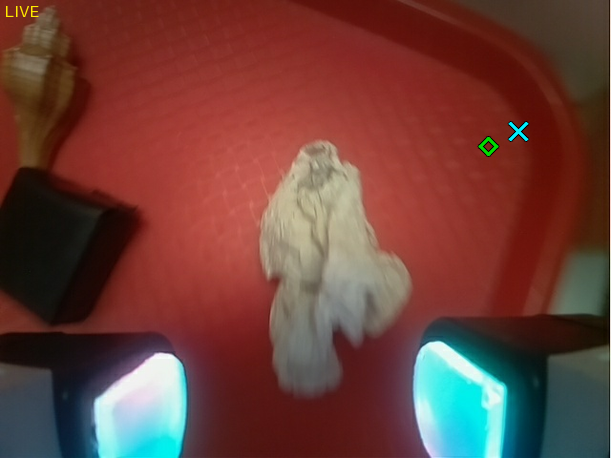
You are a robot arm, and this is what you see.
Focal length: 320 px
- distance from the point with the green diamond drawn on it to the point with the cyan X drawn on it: 1.7 cm.
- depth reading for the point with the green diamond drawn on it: 13.2 cm.
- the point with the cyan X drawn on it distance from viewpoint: 13.2 cm.
